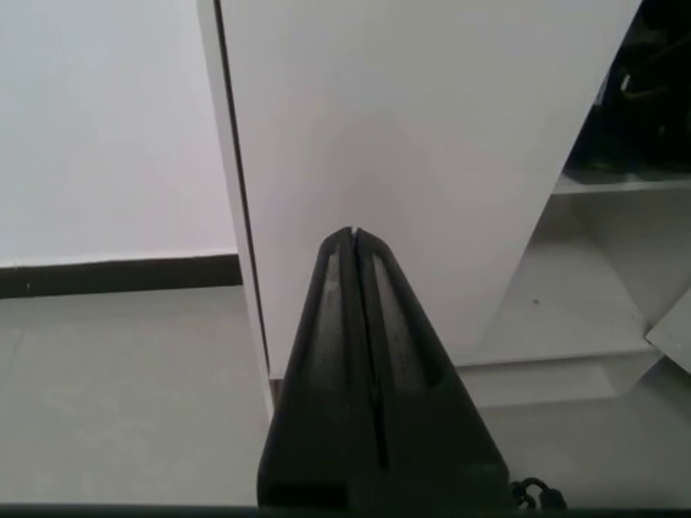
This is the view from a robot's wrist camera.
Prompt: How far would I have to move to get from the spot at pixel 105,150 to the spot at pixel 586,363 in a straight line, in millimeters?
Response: 641 millimeters

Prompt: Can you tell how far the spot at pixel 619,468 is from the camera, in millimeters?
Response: 564 millimeters

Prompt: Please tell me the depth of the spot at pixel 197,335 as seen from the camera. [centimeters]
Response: 60.0 centimeters

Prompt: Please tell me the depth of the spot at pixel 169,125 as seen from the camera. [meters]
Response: 0.482 meters

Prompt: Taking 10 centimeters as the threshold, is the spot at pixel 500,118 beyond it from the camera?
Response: yes

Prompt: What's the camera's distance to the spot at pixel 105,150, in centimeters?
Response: 49.1 centimeters

